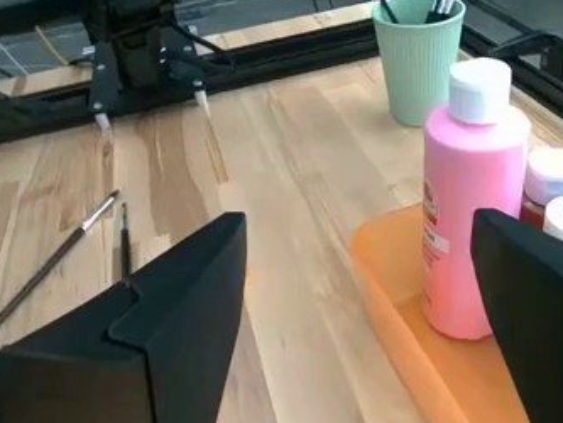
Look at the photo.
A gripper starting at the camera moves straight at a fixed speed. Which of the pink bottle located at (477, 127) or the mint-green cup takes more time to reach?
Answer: The mint-green cup.
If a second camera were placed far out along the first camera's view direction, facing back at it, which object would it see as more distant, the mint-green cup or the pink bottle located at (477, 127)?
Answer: The pink bottle.
